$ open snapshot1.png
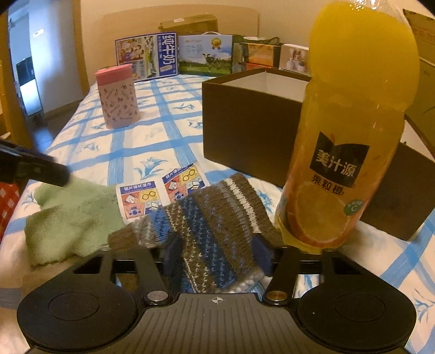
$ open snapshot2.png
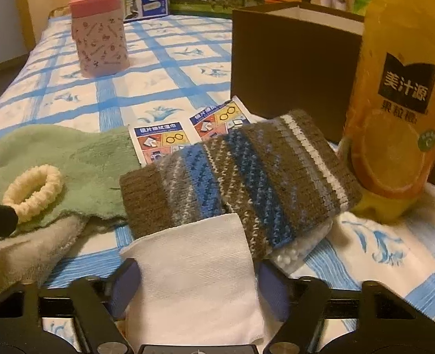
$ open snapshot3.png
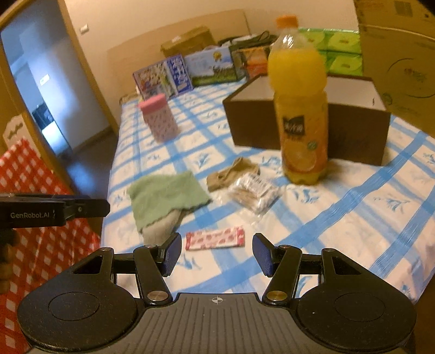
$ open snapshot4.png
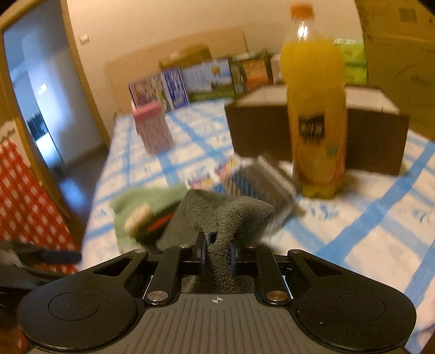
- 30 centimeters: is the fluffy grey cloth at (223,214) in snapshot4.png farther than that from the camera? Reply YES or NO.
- NO
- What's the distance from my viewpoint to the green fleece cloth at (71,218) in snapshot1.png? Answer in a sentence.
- The picture puts the green fleece cloth at (71,218) in snapshot1.png at a depth of 17.6 centimeters.
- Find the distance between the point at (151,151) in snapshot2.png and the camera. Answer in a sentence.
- The point at (151,151) in snapshot2.png is at a depth of 22.1 centimeters.
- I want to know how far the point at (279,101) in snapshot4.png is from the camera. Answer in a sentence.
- The point at (279,101) in snapshot4.png has a depth from the camera of 52.7 centimeters.
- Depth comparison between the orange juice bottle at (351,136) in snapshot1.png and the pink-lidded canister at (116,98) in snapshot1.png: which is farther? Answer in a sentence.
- Between the orange juice bottle at (351,136) in snapshot1.png and the pink-lidded canister at (116,98) in snapshot1.png, the one lying at greater depth is the pink-lidded canister.
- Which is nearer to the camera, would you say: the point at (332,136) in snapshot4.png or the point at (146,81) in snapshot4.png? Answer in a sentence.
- For the point at (332,136) in snapshot4.png versus the point at (146,81) in snapshot4.png, closer to the camera is the point at (332,136) in snapshot4.png.
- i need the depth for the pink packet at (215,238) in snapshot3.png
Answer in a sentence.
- From the lens, the pink packet at (215,238) in snapshot3.png is about 29.6 centimeters away.
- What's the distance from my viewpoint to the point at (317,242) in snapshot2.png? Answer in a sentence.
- The estimated depth of the point at (317,242) in snapshot2.png from the camera is 19.4 centimeters.
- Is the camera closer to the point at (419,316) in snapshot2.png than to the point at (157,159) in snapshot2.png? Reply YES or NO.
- YES
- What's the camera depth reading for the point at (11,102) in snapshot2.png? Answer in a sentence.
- Measured from the camera, the point at (11,102) in snapshot2.png is 37.4 centimeters away.
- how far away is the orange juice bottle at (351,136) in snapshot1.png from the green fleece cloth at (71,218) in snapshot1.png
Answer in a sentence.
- The distance from the green fleece cloth at (71,218) in snapshot1.png to the orange juice bottle at (351,136) in snapshot1.png is 25.9 centimeters.
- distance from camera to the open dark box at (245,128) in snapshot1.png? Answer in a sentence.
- From the look of it, the open dark box at (245,128) in snapshot1.png is 23.8 centimeters from the camera.
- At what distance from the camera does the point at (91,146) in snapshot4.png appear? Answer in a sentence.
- The range from the camera to the point at (91,146) in snapshot4.png is 252.6 centimeters.
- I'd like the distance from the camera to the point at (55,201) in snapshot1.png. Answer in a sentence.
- The point at (55,201) in snapshot1.png lies at roughly 20.7 centimeters from the camera.
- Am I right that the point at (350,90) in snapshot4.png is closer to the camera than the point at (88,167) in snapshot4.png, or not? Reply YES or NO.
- YES
